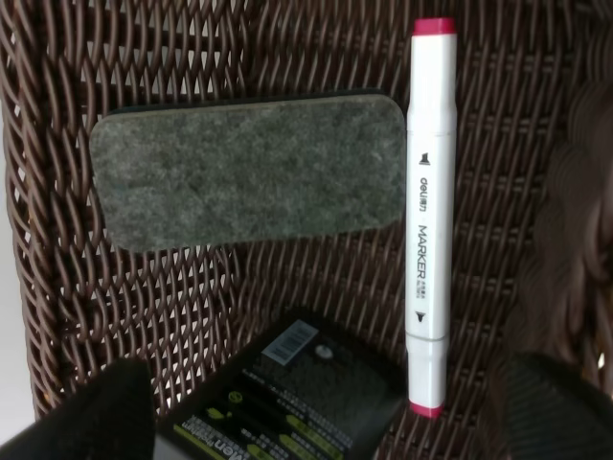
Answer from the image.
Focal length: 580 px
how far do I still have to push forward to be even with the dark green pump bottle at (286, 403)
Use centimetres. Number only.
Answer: 7.2
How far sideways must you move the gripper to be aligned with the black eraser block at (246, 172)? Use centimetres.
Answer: 2.6 left
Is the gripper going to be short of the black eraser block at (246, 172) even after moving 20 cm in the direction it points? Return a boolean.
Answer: False
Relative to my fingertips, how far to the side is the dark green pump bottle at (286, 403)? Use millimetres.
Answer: 12 left
